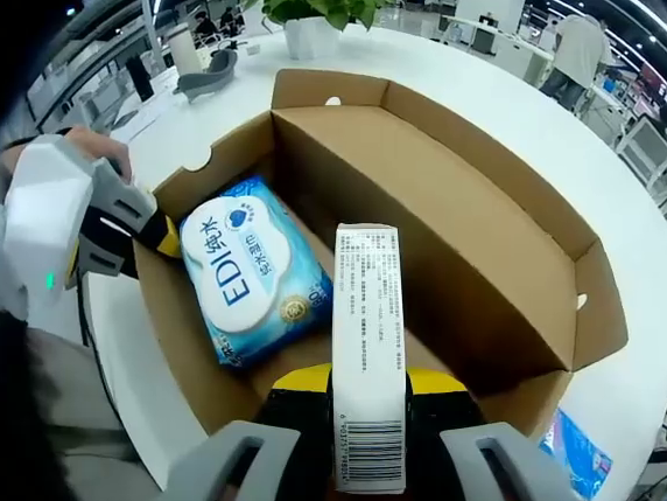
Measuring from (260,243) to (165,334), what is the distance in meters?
0.087

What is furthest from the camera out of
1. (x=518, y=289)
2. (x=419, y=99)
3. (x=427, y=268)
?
(x=419, y=99)

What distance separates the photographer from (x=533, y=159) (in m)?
0.273

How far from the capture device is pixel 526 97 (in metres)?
0.401

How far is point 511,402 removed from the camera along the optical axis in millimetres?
98

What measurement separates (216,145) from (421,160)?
0.169 meters

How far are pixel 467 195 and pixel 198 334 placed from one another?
0.222 m

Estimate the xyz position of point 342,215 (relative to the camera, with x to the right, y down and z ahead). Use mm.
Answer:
(6, -26, 182)

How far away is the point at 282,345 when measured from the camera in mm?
165

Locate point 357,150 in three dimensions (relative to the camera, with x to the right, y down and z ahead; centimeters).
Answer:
(1.5, -7.0, 16.0)

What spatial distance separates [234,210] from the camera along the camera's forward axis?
0.175 metres

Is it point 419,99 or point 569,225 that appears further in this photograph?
point 419,99

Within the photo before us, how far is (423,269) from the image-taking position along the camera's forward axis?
140 millimetres

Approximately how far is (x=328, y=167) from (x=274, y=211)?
0.168 ft

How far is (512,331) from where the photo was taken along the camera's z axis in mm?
101

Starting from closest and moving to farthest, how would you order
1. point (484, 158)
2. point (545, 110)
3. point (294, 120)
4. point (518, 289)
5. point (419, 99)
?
point (518, 289) → point (294, 120) → point (484, 158) → point (419, 99) → point (545, 110)

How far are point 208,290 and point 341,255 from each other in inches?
3.94

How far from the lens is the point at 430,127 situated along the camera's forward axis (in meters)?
0.232

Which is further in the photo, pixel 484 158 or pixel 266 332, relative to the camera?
pixel 484 158

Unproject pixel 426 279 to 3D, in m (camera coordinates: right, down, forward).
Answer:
(0.057, 0.018, 0.143)

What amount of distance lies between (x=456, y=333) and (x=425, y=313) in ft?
0.091

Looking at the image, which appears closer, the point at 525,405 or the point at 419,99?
the point at 525,405

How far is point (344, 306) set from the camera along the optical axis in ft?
0.310
